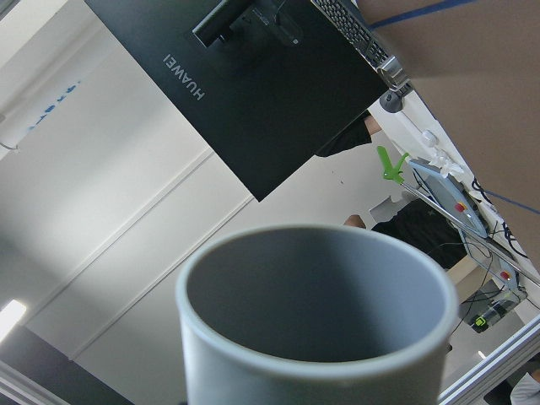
<question>Taking 400cm as the threshold, is the spot at pixel (124,242) beyond it from the camera?</question>
<answer>Nope</answer>
<question>Please report the distance between the lens and the spot at pixel (349,315). In cm, please. A rough figure will do.</question>
<answer>14cm</answer>
<question>Give me the depth of the cup @ (313,337). In cm, please. A rough figure will do. It may not be in the frame, in which case answer "can't see it".</question>
<answer>15cm</answer>
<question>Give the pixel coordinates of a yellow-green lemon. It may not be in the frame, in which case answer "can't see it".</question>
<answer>can't see it</answer>
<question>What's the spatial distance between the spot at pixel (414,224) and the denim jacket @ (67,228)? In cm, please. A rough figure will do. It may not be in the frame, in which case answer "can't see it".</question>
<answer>can't see it</answer>
